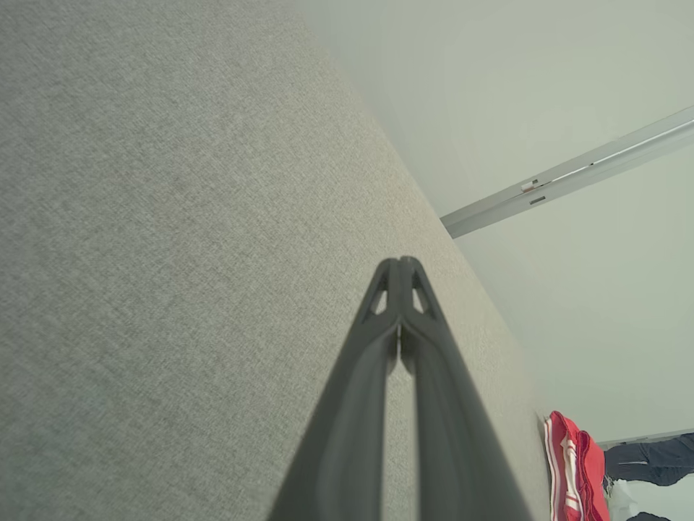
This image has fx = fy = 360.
depth to the garment @ (575, 470)	46 cm
depth to the spot at pixel (55, 381)	14 cm
depth to the spot at pixel (618, 217)	71 cm
depth to the spot at pixel (101, 208)	16 cm
depth to the spot at pixel (139, 420)	15 cm
